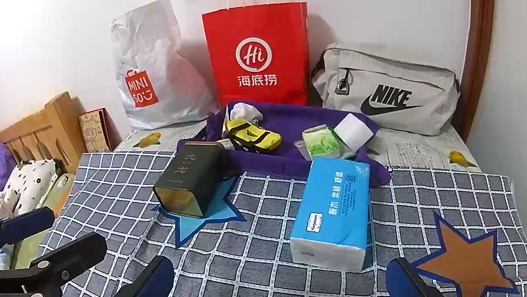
Input: How far is it from the white block near (352, 131) over to the blue soft tissue pack near (334, 212)? Use a full sentence.
Output: The vector from the white block to the blue soft tissue pack has a length of 196 mm.
Input: The blue soft tissue pack: how wide? Use a full sentence.
Output: In reality, the blue soft tissue pack is 87 mm wide.
Input: Estimate the distance between the camera and the green packet. Use a full sentence.
Output: Measured from the camera, the green packet is 443 mm away.
Input: distance between the green packet near (320, 143) and the dark green tin near (189, 180)? Use a full sentence.
Output: The real-world distance between the green packet and the dark green tin is approximately 235 mm.
Input: The yellow pouch and the blue soft tissue pack: which of them is farther from the lens? Use a full sentence.
Output: Comparing how far the yellow pouch and the blue soft tissue pack are from the camera, the farther is the yellow pouch.
